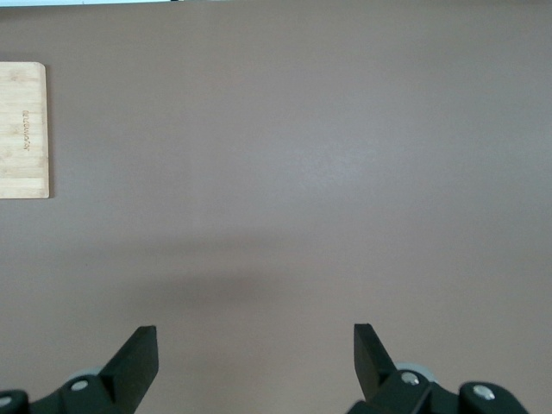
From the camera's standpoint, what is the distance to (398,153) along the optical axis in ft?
1.98

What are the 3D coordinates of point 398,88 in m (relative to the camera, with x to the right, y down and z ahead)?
(0.217, -0.216, 0.598)

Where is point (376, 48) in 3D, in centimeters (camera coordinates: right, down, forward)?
(17.6, -28.7, 59.5)

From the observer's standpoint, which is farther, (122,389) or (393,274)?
(393,274)

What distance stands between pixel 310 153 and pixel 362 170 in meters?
0.10

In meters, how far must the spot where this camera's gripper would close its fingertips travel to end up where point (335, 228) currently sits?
0.46

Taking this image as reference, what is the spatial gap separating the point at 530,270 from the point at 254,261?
1.670 ft

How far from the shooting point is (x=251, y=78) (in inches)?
23.51

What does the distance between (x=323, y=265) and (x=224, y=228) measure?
0.19 metres

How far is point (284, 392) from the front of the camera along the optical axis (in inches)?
24.49

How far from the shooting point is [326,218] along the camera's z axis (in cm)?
60.8

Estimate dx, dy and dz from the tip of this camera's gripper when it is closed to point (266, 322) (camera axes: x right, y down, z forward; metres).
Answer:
(-0.012, 0.151, 0.452)

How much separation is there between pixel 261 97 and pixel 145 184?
0.861 ft

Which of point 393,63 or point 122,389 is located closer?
point 122,389

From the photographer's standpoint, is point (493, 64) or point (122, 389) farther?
point (493, 64)

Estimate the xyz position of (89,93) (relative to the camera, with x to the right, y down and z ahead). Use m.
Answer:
(-0.341, -0.208, 0.598)

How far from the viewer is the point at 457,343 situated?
61.8cm

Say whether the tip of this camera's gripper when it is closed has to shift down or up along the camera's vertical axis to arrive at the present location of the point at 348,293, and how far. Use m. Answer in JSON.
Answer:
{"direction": "down", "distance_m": 0.097}

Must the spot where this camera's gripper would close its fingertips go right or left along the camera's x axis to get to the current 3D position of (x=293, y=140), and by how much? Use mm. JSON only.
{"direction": "right", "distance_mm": 39}

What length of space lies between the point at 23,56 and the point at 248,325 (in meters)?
0.63

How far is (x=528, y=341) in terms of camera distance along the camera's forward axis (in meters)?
0.62

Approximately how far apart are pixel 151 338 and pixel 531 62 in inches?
29.56

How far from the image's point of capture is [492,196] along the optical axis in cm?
60.6

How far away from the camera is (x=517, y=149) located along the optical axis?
0.60 metres

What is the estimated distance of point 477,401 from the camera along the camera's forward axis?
0.301 feet
